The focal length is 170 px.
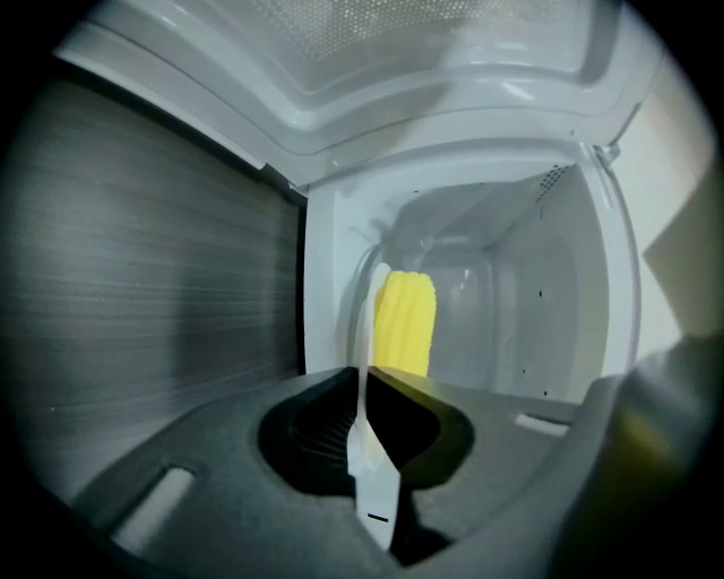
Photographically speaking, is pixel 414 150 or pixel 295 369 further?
pixel 295 369

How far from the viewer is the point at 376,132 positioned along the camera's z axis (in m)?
0.08

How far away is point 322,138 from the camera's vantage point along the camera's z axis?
0.08 metres

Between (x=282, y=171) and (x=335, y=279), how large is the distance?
86 mm

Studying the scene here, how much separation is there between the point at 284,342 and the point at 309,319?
28mm

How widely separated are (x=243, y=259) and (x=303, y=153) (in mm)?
77

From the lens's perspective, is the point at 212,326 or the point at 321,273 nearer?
the point at 212,326

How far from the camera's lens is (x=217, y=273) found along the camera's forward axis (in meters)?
0.08

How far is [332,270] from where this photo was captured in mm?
114

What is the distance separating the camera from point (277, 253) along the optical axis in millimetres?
117

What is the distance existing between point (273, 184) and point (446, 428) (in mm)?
173

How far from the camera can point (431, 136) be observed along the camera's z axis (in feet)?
0.24

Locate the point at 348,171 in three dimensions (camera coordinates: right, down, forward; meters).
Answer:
(-0.009, -0.081, 0.104)

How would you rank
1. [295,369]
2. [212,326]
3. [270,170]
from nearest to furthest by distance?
[212,326]
[270,170]
[295,369]

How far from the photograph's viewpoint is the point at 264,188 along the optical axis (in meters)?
0.10

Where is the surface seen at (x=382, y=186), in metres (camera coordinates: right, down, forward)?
(0.016, -0.077, 0.116)

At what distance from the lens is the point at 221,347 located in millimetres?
78
